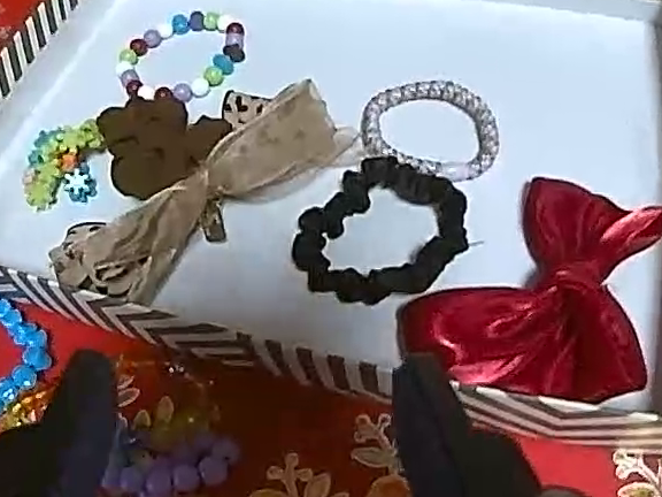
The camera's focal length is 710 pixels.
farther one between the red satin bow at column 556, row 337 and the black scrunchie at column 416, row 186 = The black scrunchie
